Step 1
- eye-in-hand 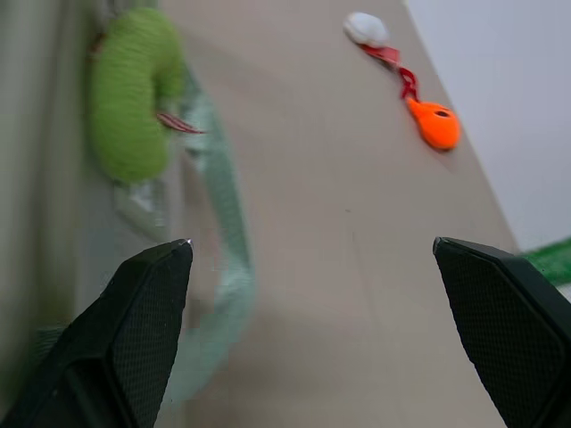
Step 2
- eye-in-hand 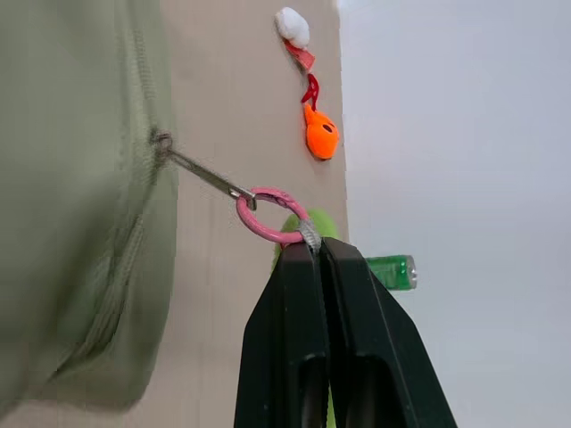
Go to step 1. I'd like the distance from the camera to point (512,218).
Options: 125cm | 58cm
58cm
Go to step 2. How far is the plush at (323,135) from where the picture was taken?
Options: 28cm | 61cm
61cm
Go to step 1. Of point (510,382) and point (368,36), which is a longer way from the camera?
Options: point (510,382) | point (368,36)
point (368,36)
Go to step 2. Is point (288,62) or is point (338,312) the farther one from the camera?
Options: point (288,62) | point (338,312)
point (288,62)
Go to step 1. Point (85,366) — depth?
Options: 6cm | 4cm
6cm
